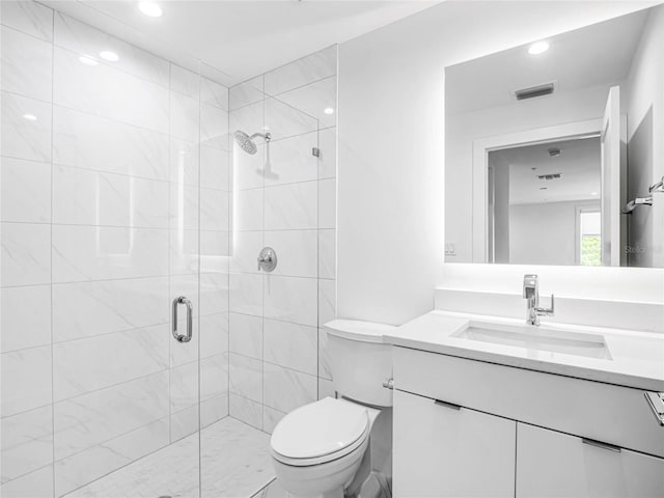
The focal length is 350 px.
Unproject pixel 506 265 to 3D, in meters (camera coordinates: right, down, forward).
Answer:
(0.79, 0.07, 1.58)

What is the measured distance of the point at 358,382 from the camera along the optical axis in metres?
1.63

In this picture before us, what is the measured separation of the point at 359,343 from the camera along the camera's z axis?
1.63 m

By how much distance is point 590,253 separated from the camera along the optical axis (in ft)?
4.59

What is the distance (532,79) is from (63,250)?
90.0 inches

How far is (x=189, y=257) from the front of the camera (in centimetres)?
170

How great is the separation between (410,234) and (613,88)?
0.97 m

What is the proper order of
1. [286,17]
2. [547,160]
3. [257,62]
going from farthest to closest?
1. [257,62]
2. [286,17]
3. [547,160]

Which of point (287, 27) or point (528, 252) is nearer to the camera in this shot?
point (528, 252)

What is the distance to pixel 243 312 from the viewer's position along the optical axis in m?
1.77

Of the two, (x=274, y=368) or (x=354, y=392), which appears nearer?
(x=354, y=392)

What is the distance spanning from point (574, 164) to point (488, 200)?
35 cm

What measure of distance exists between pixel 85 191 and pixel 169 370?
3.35ft

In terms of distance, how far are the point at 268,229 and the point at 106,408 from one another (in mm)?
1265

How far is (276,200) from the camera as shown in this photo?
1766 millimetres

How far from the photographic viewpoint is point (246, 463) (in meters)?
1.88

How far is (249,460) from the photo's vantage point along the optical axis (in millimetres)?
1890

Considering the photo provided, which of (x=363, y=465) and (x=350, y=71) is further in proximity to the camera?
(x=350, y=71)

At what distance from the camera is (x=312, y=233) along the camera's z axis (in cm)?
199

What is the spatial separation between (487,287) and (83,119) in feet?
6.95

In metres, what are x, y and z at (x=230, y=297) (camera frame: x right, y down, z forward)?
(-0.49, 0.24, 1.71)

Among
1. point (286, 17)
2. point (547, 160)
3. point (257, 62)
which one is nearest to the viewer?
point (547, 160)

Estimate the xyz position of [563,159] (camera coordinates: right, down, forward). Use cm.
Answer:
(96, -37, 146)
